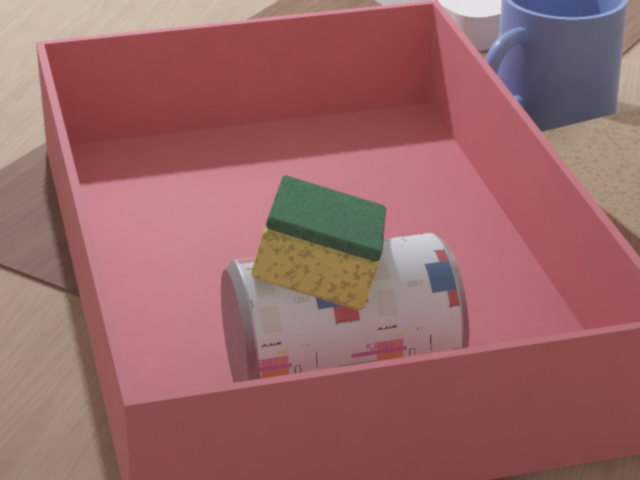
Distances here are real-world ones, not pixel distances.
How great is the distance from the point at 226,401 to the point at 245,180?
318mm

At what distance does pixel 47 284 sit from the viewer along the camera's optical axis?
3.001 ft

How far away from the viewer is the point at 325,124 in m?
1.07

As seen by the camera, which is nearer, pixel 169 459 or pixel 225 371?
pixel 169 459

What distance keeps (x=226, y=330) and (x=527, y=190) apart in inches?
8.23

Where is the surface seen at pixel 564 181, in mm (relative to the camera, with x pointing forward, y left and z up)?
(866, -130, 31)

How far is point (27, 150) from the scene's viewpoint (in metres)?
1.05

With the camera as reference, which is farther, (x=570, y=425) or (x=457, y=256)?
(x=457, y=256)

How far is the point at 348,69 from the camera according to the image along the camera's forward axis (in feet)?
3.50

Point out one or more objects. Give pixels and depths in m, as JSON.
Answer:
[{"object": "mug", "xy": [561, 58], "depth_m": 1.025}]

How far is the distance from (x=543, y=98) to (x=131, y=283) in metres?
0.30

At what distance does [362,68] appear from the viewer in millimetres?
1068

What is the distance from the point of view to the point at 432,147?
104.0 cm

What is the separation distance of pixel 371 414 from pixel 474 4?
1.881ft

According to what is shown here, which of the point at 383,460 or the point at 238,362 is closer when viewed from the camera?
the point at 383,460

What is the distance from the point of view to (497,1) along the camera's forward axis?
4.063 ft

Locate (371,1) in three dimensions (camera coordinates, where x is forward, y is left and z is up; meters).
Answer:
(1.247, -0.039, 0.182)

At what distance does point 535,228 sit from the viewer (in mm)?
921
